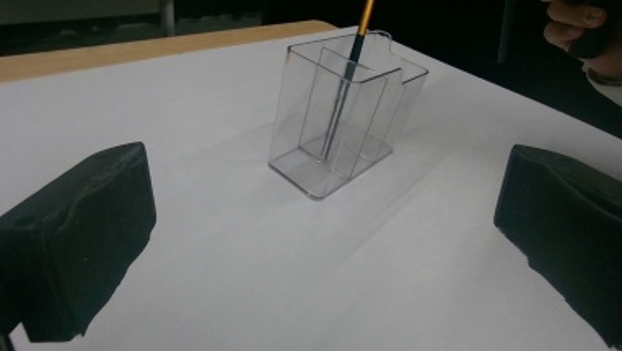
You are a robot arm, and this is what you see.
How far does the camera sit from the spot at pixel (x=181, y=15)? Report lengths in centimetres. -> roughly 228.7 cm
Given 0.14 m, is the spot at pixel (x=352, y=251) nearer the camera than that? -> no
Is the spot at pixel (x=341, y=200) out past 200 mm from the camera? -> yes
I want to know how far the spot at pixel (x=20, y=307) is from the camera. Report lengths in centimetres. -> roughly 5.5 cm
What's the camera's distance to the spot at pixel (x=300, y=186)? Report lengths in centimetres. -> roughly 28.5 cm
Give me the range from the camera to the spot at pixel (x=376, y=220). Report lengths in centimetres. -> roughly 27.9 cm
